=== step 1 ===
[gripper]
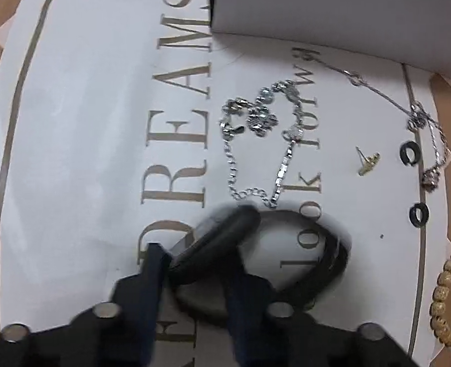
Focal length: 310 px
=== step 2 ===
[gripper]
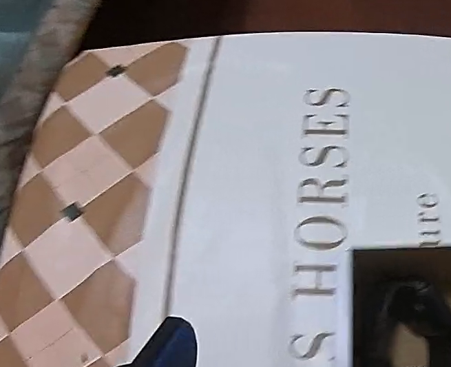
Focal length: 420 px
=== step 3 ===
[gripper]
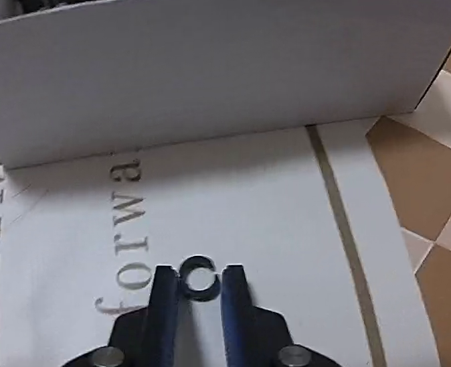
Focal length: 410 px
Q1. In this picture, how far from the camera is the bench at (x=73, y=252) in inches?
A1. Estimated at 5.2 inches.

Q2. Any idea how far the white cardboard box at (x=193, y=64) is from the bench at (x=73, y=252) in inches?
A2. Around 2.9 inches, point to point.

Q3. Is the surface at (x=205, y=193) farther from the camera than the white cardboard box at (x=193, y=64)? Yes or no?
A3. Yes.

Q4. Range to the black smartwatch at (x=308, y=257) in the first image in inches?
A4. Roughly 5.3 inches from the viewpoint.

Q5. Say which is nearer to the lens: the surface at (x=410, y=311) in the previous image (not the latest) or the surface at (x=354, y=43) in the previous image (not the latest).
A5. That would be the surface at (x=410, y=311) in the previous image (not the latest).

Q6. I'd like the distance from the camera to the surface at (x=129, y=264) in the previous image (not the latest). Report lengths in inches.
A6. The camera is 10.1 inches from the surface at (x=129, y=264) in the previous image (not the latest).

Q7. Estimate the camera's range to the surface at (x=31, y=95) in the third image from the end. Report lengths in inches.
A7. Around 5.1 inches.

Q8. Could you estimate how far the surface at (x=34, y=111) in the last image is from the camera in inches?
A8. That's 4.7 inches.

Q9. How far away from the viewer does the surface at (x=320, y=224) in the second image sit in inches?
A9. Roughly 9.4 inches from the viewpoint.

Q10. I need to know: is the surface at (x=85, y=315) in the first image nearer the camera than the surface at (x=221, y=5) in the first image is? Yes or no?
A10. Yes.

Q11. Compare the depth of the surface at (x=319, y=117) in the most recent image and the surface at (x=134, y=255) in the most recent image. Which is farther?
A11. It would be the surface at (x=319, y=117) in the most recent image.

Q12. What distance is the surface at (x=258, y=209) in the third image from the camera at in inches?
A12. Roughly 5.7 inches.

